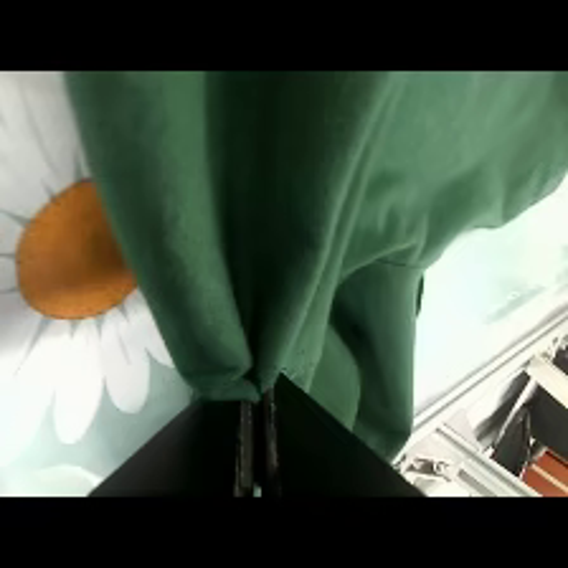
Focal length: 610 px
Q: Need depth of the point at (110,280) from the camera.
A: 0.154m.
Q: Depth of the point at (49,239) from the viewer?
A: 0.135m.
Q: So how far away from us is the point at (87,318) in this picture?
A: 0.154m.
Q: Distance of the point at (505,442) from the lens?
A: 0.616m.
